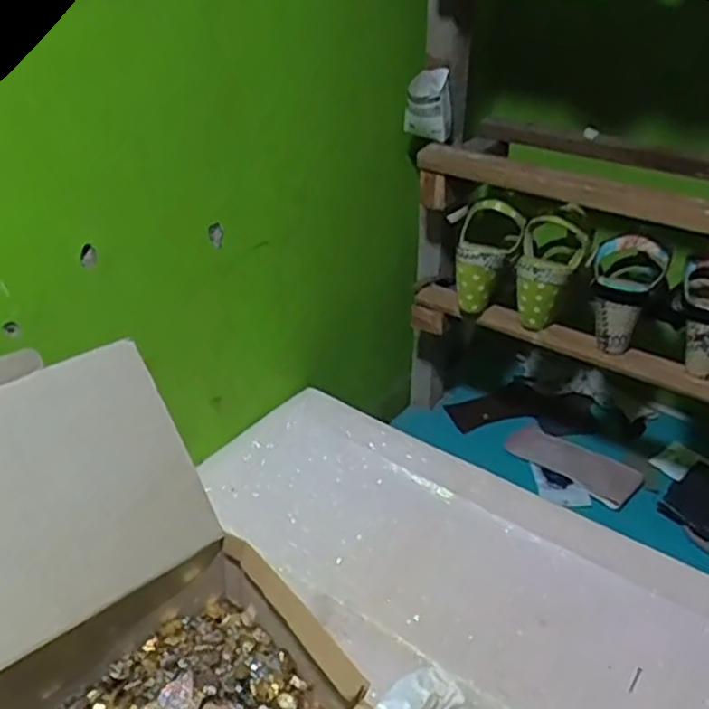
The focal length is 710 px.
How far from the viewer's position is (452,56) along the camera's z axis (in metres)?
0.805

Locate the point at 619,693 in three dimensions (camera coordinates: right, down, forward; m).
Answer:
(0.229, 0.293, 0.615)

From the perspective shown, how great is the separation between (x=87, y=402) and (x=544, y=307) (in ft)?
1.703

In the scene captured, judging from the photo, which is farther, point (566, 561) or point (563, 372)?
point (563, 372)

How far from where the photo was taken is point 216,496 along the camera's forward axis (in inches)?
31.23

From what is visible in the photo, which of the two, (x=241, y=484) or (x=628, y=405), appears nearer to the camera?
(x=241, y=484)

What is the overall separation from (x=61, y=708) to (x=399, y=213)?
67.3 cm

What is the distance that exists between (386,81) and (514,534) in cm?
52.4

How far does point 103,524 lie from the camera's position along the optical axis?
1.884ft

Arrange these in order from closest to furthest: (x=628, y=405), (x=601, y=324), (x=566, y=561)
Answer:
1. (x=566, y=561)
2. (x=601, y=324)
3. (x=628, y=405)

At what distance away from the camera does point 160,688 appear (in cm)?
57.1

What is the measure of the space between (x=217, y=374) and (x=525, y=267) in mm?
375

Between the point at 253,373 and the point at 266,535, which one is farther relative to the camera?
the point at 253,373

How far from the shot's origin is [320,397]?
3.001 feet

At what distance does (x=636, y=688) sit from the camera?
61.7 cm

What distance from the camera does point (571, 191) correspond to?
735mm

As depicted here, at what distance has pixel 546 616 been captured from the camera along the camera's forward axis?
26.49 inches

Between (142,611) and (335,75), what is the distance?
0.592 m

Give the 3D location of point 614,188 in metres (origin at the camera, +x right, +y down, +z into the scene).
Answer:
(0.251, -0.160, 0.686)

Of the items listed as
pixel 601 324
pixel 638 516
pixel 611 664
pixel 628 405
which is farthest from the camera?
pixel 628 405

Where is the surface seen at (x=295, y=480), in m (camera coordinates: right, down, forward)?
(-0.068, 0.145, 0.818)

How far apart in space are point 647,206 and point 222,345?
0.463 meters

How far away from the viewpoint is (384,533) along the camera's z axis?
75.7cm
